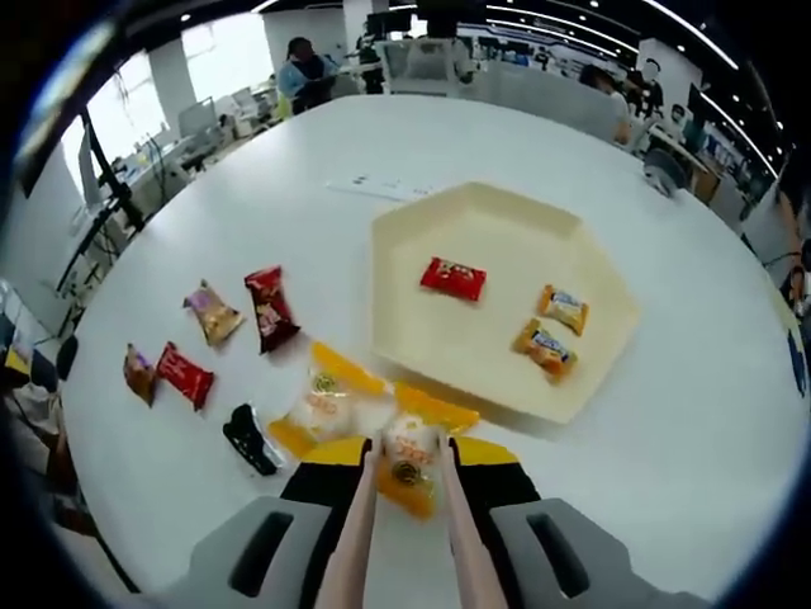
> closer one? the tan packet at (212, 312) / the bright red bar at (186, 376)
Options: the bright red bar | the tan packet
the bright red bar
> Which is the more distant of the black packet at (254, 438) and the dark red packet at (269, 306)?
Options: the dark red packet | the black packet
the dark red packet
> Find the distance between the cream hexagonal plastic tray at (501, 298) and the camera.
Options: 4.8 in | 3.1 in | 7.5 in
7.5 in
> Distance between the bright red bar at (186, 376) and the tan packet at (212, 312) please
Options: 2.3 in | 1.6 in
2.3 in
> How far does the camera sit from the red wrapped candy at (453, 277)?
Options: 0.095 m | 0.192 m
0.192 m
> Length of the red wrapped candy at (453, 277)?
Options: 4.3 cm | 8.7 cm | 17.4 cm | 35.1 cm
4.3 cm
